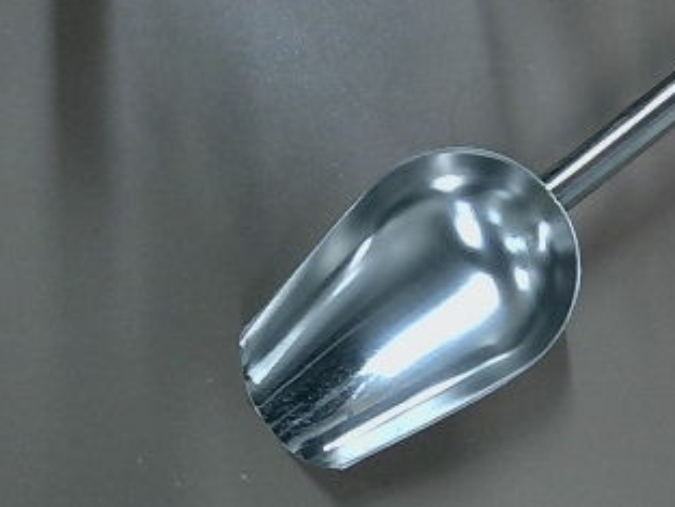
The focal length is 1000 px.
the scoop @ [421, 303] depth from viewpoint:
41.3cm
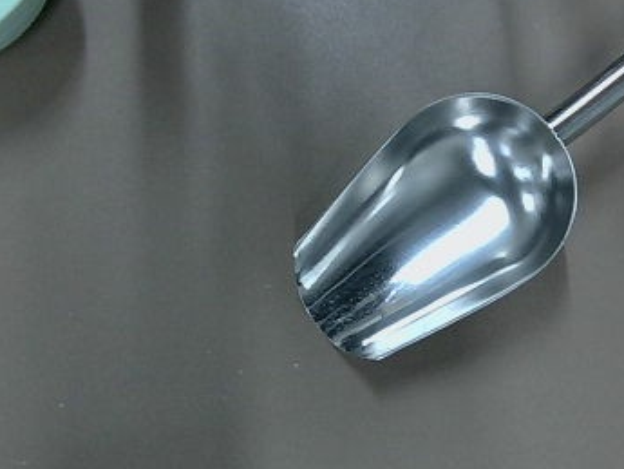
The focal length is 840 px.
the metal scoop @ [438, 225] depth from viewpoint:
41.3cm
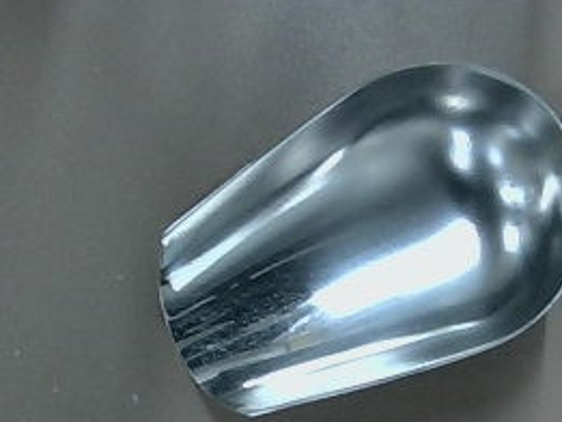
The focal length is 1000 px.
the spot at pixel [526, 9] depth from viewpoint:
38.8cm
